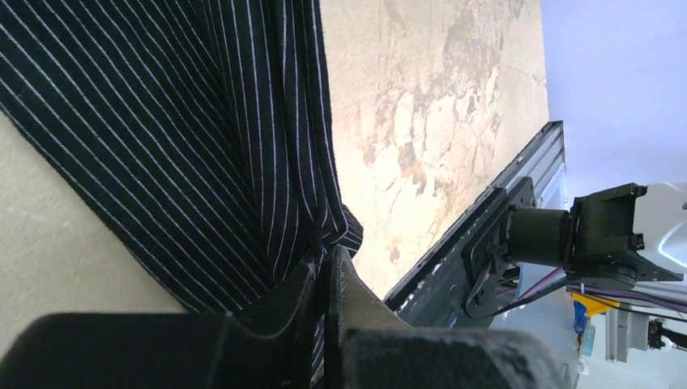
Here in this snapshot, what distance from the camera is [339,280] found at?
106 millimetres

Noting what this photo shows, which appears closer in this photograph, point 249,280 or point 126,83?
point 126,83

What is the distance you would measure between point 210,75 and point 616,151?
0.635m

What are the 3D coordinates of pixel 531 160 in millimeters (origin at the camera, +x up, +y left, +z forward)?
(54, -260, 491)

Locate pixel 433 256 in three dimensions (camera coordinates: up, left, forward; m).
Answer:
(-0.052, -0.076, 0.311)

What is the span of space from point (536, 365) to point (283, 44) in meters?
0.139

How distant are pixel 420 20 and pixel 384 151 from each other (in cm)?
11.7

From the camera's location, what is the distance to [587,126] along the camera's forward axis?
22.19 inches

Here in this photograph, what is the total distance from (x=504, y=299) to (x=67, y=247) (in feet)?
1.369

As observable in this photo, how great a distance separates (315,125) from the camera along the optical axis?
5.97 inches

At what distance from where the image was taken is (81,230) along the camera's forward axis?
0.412 feet

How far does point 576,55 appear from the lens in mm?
524

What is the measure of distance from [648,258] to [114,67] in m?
0.372

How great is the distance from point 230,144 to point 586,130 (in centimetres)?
61.2

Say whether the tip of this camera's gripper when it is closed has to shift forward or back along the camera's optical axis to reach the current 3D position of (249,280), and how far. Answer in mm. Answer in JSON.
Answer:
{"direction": "forward", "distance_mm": 21}

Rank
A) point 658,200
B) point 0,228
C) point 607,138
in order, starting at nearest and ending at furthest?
point 0,228
point 658,200
point 607,138

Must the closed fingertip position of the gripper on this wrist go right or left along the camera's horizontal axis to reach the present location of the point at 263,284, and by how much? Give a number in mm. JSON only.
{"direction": "left", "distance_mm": 35}

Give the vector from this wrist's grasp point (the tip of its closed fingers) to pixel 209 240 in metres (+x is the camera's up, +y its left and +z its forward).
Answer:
(0.006, 0.054, 0.006)

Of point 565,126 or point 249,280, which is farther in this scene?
point 565,126

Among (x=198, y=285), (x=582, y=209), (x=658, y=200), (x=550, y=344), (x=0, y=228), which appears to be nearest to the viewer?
(x=0, y=228)

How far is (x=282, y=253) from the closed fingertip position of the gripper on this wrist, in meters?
0.028

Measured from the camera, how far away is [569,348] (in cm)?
69.3

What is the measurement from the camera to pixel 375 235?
9.84 inches

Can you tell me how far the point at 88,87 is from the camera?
12.4 centimetres

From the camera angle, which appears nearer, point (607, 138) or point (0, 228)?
point (0, 228)

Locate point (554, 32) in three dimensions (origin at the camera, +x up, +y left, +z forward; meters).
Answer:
(0.252, -0.315, 0.526)

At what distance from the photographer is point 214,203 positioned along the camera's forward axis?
0.155 meters
